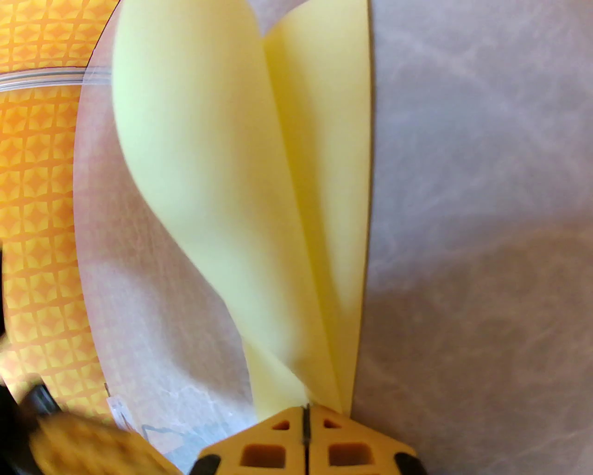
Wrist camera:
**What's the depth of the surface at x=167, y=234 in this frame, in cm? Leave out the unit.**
14.3

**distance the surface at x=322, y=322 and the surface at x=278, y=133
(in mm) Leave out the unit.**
52

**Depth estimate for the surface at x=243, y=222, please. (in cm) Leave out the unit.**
8.3

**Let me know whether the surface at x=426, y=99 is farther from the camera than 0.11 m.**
no

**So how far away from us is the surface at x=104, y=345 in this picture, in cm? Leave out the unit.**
38.0

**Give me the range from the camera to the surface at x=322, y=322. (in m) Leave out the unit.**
0.083

